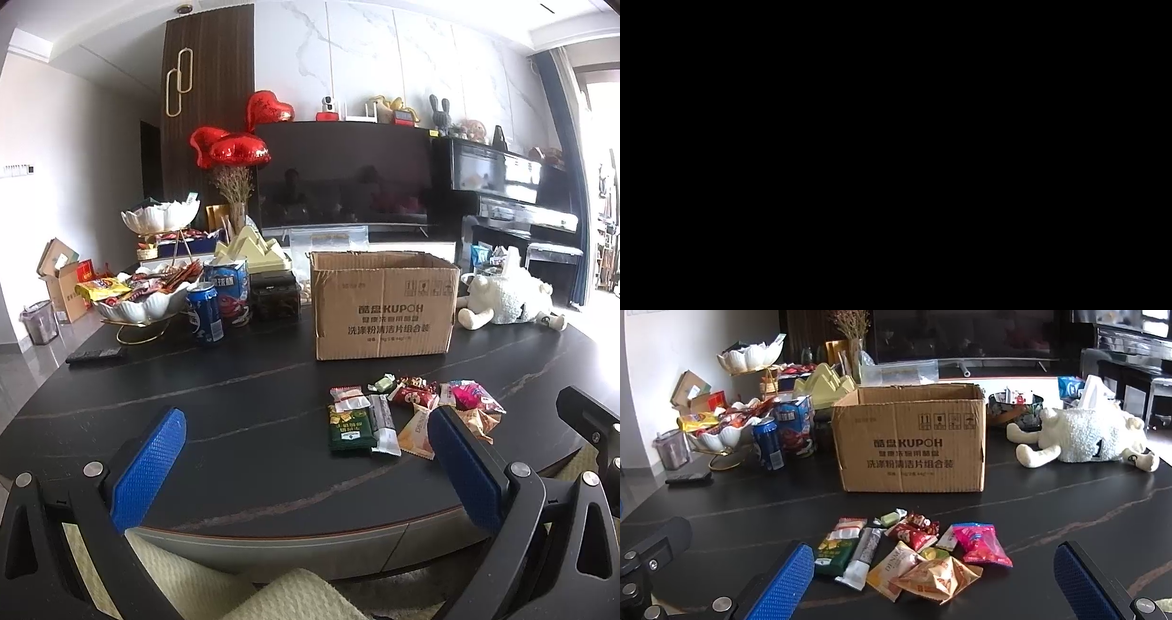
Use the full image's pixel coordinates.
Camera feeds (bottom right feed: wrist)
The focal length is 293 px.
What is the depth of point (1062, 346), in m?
1.77
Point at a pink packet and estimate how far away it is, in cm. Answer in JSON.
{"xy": [979, 544], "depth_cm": 32.2}
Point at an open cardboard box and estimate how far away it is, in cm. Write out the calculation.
Location: (912, 437)
Edges: (833, 439), (985, 437)
Size in pixels = √((985 − 833)² + (439 − 437)²) = 152 px
True size ≈ 23.1 cm
Depth = focal length × true size ÷ size in pixels = 293 × 23.1 ÷ 152 = 44.5 cm
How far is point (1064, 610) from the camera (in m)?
0.25
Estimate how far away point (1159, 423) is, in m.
1.99
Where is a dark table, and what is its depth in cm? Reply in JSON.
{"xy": [1094, 507], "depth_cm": 40.8}
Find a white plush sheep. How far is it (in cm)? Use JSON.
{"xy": [1086, 437], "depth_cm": 51.9}
